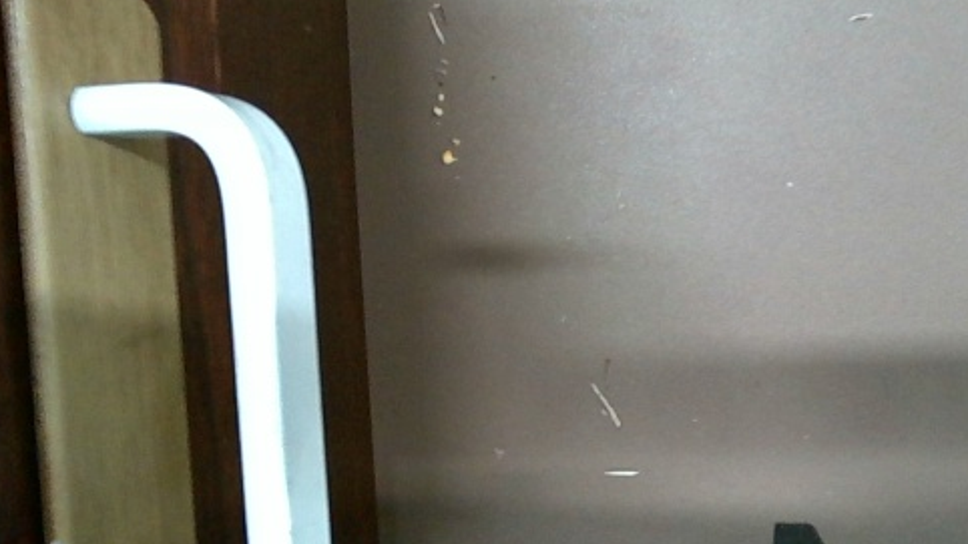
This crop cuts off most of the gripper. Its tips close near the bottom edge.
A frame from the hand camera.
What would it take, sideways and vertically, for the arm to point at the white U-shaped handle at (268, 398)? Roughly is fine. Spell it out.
Left four centimetres, up four centimetres
